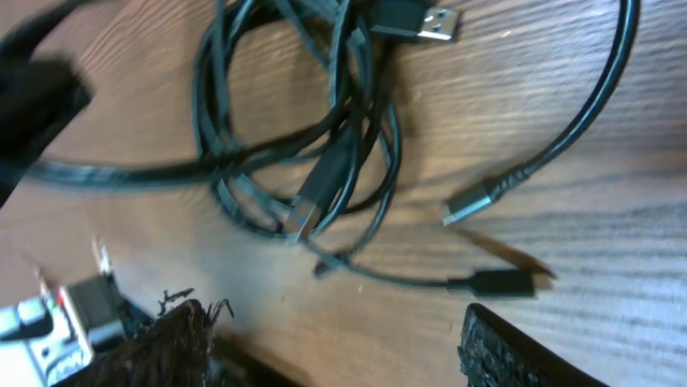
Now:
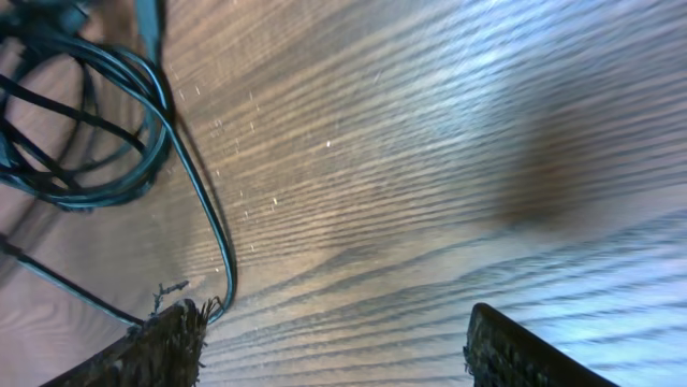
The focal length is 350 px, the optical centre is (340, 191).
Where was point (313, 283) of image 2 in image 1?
[438, 190]
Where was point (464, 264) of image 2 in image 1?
[644, 197]
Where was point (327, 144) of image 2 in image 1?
[504, 34]
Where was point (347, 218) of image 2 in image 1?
[502, 125]
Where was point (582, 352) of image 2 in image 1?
out of view
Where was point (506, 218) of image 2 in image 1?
out of view
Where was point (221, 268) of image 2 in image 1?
hidden
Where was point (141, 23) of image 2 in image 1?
out of view
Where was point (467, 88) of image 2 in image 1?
out of view
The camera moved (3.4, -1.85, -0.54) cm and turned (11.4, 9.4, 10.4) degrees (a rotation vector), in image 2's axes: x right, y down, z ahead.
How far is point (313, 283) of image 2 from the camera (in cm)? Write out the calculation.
Same point in image 1: (438, 190)
Lens distortion: small
With the camera's turn undone = (438, 190) rotated by (-11.4, -9.4, -10.4) degrees = (384, 247)
Parallax in x = 384 - 313 = 71 px
Pixels from centre = 384 - 340 = 44 px
Depth = (focal length × move right - pixels from centre × move ahead) / parallax = (350 × 3.4 - 44 × (-0.54)) / 71 = (1190 - (-23.76)) / 71 = 1213.76 / 71 = 17.1 cm
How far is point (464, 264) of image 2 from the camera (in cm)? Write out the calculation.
Same point in image 1: (644, 197)
Lens distortion: small
With the camera's turn undone = (644, 197) rotated by (-11.4, -9.4, -10.4) degrees = (560, 218)
Parallax in x = 560 - 464 = 96 px
Pixels from centre = 560 - 340 = 220 px
Depth = (focal length × move right - pixels from centre × move ahead) / parallax = (350 × 3.4 - 220 × (-0.54)) / 96 = (1190 - (-118.8)) / 96 = 1308.8 / 96 = 13.6 cm
